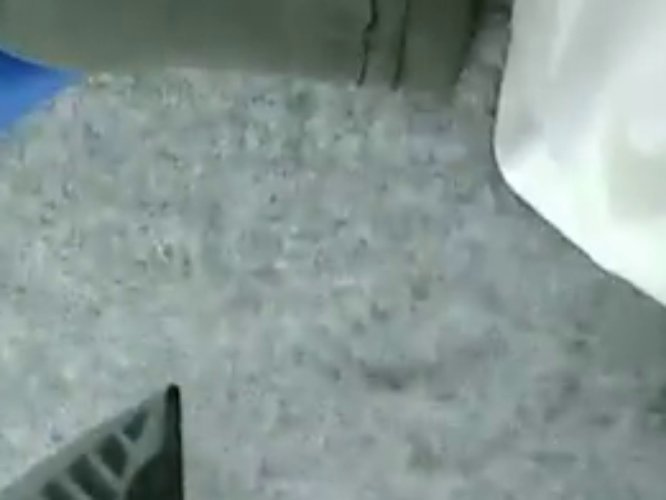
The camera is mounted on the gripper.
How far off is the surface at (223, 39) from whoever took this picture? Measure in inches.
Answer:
6.7 in
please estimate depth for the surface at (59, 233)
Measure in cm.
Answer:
19.5 cm
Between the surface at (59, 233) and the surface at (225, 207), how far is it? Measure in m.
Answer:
0.029 m
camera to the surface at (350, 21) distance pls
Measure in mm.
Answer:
173 mm
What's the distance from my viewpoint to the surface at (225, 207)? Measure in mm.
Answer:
197 mm
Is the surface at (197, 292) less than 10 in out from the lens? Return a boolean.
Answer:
True
